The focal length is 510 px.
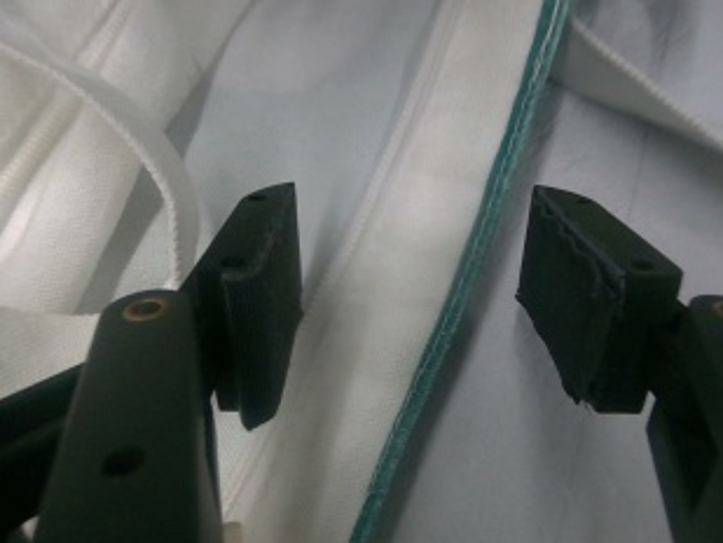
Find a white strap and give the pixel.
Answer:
(164, 179)

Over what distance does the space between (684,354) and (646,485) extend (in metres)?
0.052

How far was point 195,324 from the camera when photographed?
0.243 ft

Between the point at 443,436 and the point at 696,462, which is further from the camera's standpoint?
the point at 443,436

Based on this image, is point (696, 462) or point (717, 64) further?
point (717, 64)

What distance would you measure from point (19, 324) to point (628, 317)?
0.377 ft

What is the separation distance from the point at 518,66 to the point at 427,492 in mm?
94

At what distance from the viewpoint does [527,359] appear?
112 mm

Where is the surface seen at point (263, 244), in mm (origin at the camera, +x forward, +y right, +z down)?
(83, -16, -4)

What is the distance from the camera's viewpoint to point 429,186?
0.368 feet

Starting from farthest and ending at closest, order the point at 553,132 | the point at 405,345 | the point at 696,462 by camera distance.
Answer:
the point at 553,132 > the point at 405,345 > the point at 696,462

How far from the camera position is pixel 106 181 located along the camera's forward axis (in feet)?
0.380

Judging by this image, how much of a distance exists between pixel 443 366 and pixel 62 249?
87 mm

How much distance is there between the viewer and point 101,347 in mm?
68

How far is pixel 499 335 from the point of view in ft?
0.373

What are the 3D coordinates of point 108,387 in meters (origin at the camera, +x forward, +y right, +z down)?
(0.062, -0.031, 0.014)

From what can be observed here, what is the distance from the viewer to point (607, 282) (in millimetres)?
77

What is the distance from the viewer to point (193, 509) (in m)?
0.049
